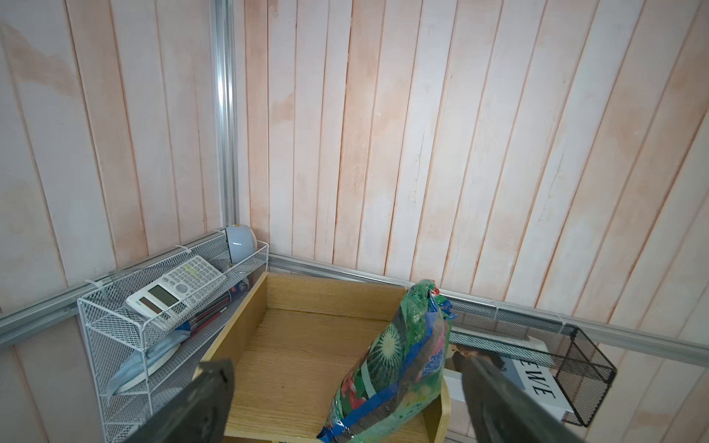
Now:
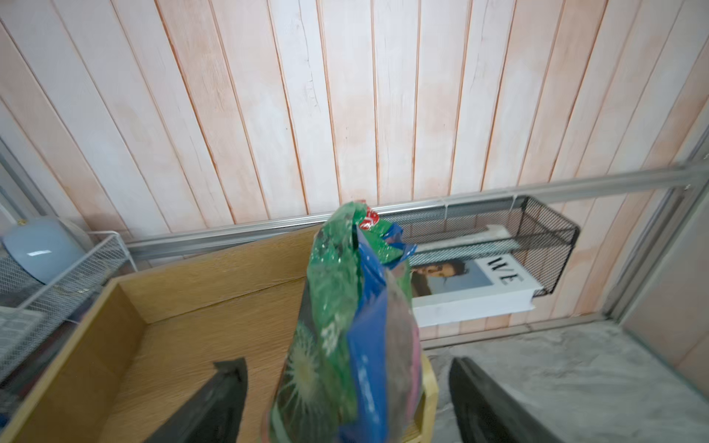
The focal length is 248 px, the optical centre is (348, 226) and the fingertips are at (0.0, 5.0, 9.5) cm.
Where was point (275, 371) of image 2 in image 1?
[341, 369]
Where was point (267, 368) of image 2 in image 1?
[337, 365]
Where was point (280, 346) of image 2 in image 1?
[346, 355]
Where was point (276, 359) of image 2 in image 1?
[342, 362]
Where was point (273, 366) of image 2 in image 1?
[341, 365]
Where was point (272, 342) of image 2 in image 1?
[341, 351]
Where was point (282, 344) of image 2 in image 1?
[348, 355]
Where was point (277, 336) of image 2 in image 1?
[346, 349]
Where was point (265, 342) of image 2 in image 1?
[337, 349]
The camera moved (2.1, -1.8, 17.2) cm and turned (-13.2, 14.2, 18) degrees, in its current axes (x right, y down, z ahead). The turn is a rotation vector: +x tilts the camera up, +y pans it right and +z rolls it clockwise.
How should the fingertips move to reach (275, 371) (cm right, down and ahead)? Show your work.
In image 1: (341, 369)
Lens distortion: small
Corrected for the turn = (341, 369) rotated by (13.2, -14.2, -18) degrees = (316, 308)
Parallax in y = 308 - 371 = -63 px
Pixels from centre = 308 - 226 = 82 px
Depth = (focal length * move down - pixels from centre * move ahead) / parallax = (248 * (-1.8) - 82 * 17.2) / (-63) = (-446.4 - 1410.4) / (-63) = -1856.8 / (-63) = 29.5 cm
Right of the camera ~ -8.7 cm
Down from the camera ~ 16.1 cm
Offset = (right, down, depth) - fingertips = (-8.7, 16.1, 29.5) - (0.0, 5.0, 9.5) = (-8.7, 11.1, 20.0) cm
Between the fingers? no
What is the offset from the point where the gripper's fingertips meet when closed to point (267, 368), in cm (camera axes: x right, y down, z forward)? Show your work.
In image 1: (337, 365)
Lens distortion: small
Corrected for the turn = (337, 365) rotated by (13.2, -14.2, -18) degrees = (311, 306)
Parallax in y = 306 - 368 = -62 px
Pixels from centre = 306 - 226 = 80 px
Depth = (focal length * move down - pixels from centre * move ahead) / parallax = (248 * (-1.8) - 80 * 17.2) / (-62) = (-446.4 - 1376) / (-62) = -1822.4 / (-62) = 29.4 cm
Right of the camera ~ -9.5 cm
Down from the camera ~ 15.6 cm
Offset = (right, down, depth) - fingertips = (-9.5, 15.6, 29.4) - (0.0, 5.0, 9.5) = (-9.5, 10.6, 19.9) cm
Between the fingers? no
